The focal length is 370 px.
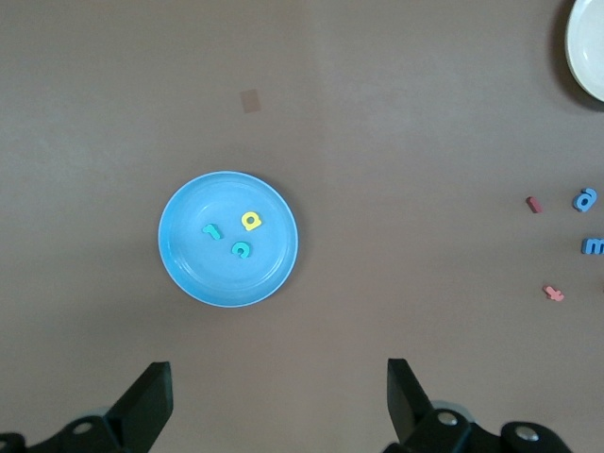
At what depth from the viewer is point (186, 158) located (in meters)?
0.519

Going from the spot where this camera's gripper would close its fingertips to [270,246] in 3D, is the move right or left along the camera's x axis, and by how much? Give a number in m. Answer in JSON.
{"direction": "left", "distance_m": 0.041}

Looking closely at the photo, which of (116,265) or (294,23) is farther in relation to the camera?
(116,265)

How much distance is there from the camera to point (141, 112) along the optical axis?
0.505 m

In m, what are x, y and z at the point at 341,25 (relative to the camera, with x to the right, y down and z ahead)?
(0.049, -0.280, 0.495)

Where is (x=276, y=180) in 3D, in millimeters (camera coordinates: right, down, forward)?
(-40, -72, 530)

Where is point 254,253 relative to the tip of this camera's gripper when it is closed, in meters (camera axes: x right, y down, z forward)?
(-0.064, -0.029, 0.377)

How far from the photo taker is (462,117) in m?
0.524

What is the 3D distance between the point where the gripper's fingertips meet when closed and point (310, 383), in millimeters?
465

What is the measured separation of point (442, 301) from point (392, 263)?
104 millimetres

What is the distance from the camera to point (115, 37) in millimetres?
486

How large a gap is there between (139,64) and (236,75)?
0.132 m

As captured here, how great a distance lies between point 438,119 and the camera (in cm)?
52.3

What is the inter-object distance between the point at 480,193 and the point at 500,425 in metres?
0.402

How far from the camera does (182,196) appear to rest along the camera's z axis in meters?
0.512

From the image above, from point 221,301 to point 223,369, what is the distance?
0.403ft

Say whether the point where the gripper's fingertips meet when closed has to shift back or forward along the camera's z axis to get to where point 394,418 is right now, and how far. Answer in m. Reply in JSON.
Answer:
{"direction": "back", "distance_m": 0.026}

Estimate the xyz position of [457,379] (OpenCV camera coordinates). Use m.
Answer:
(0.252, 0.247, 0.601)

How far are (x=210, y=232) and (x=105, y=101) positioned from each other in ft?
0.756

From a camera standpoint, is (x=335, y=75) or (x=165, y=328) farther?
(x=165, y=328)

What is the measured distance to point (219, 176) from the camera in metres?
0.511

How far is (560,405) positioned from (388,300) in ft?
1.186

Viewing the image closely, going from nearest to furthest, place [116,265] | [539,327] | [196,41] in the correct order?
[196,41] → [116,265] → [539,327]

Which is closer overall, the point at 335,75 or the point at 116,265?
the point at 335,75

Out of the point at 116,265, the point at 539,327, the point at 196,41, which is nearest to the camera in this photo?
the point at 196,41

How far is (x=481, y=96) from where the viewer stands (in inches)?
20.46

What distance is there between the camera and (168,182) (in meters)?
0.524
